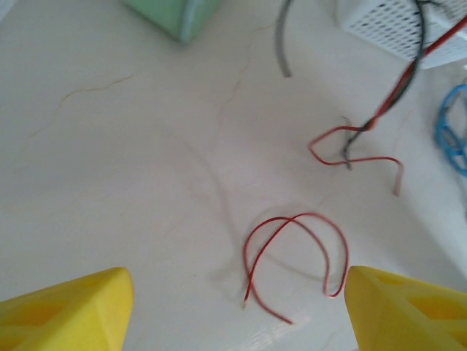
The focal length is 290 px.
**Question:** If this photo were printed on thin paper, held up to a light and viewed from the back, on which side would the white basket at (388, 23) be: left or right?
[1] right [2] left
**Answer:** [2] left

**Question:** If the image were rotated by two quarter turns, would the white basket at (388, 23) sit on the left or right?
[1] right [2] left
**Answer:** [2] left

